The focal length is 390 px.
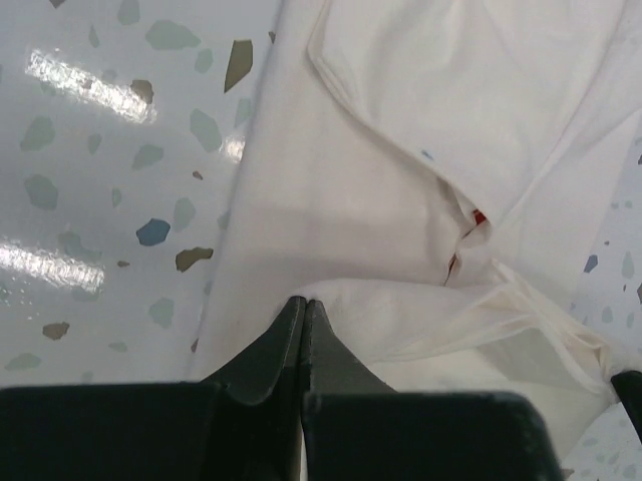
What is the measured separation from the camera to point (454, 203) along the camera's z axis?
0.230 m

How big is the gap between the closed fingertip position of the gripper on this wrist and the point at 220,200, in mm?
80

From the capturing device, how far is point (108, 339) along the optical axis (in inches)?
7.47

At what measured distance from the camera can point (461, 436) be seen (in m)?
0.032

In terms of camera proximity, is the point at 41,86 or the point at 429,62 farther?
the point at 429,62

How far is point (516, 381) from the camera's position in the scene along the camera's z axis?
218 mm

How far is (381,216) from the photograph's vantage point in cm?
22.3

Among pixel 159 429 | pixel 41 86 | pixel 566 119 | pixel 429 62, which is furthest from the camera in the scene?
pixel 566 119

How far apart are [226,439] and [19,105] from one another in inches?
7.40

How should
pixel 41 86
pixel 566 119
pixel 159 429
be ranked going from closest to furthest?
pixel 159 429, pixel 41 86, pixel 566 119

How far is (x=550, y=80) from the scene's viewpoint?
244 mm

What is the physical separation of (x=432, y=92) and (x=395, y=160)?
0.140 feet

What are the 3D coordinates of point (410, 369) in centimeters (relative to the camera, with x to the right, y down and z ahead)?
(4.4, 6.7, 20.8)

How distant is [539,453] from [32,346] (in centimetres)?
21.7

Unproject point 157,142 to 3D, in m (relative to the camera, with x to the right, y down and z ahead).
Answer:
(-0.079, -0.047, 0.182)

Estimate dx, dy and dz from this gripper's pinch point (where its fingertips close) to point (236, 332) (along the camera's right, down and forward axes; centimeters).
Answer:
(-4.1, 2.3, 6.0)

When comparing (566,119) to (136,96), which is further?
(566,119)

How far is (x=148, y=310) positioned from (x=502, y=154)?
0.213 meters

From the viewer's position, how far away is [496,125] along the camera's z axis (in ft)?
0.753

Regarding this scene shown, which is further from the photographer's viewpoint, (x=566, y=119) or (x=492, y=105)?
(x=566, y=119)

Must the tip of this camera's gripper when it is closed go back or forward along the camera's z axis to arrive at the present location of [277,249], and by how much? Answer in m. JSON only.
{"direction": "forward", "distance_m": 0.060}

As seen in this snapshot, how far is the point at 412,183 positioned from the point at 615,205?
0.561ft

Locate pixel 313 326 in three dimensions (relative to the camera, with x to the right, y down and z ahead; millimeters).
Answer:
(-4, 24, 112)

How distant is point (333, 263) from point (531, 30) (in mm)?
185

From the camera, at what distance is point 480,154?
0.731 feet

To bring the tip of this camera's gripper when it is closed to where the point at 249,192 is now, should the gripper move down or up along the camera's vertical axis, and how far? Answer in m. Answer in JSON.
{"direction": "up", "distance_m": 0.050}

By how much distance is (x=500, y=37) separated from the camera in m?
0.228
